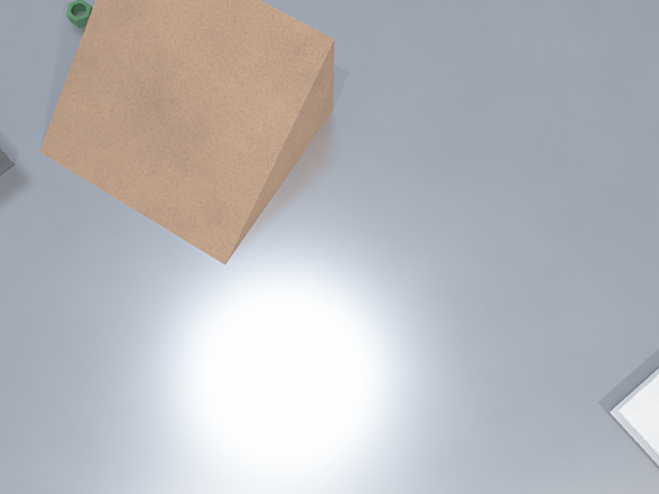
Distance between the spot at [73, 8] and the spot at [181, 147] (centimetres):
12
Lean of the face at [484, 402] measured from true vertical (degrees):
90
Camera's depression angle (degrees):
71
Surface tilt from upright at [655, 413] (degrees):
90
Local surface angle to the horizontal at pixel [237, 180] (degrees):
31
